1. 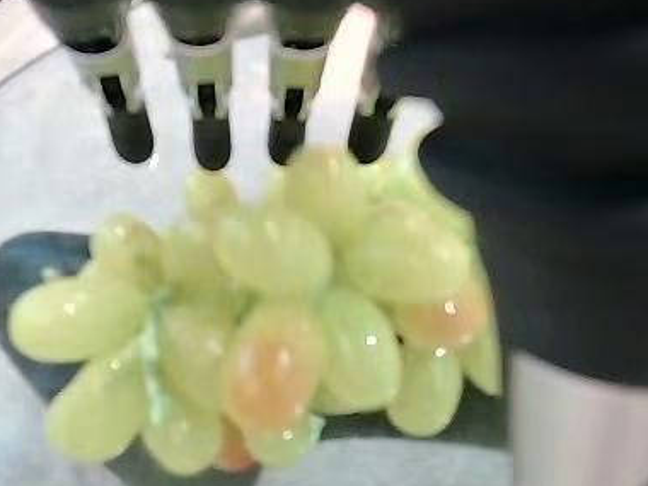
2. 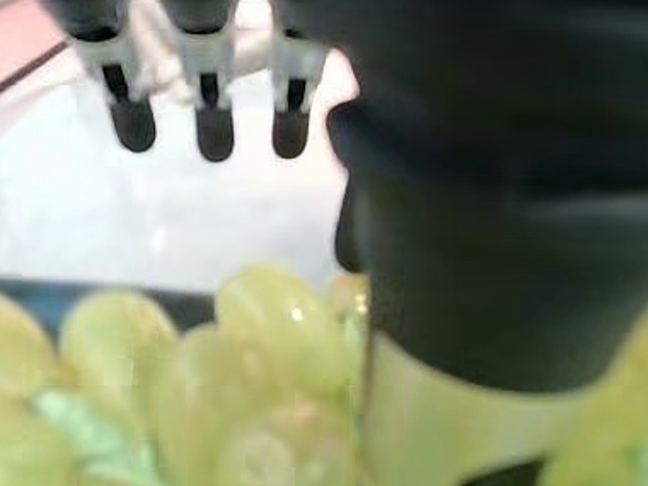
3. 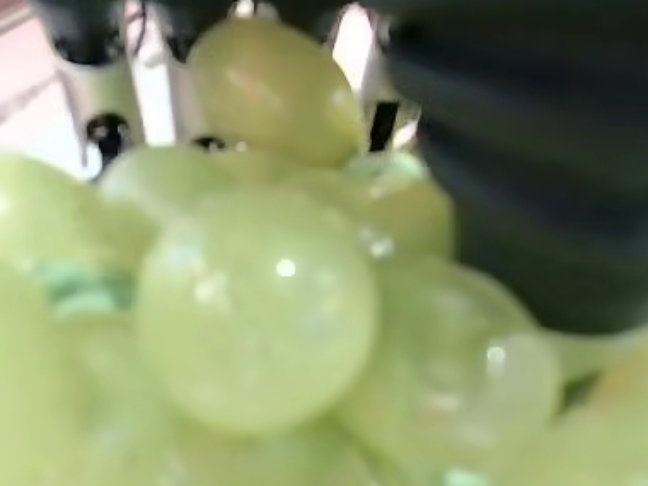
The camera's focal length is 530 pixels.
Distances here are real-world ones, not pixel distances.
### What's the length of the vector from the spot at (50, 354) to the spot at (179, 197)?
1.5 in

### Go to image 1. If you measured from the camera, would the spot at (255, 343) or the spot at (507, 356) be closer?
The spot at (507, 356)

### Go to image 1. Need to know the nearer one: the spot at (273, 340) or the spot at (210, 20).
The spot at (210, 20)

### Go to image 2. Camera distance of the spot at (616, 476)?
5.1 in

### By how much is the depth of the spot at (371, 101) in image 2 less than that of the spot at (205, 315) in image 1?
3.5 in

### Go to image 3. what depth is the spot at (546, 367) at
3.5 in

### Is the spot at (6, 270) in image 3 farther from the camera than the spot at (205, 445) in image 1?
No

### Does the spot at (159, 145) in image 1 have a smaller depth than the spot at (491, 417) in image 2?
No

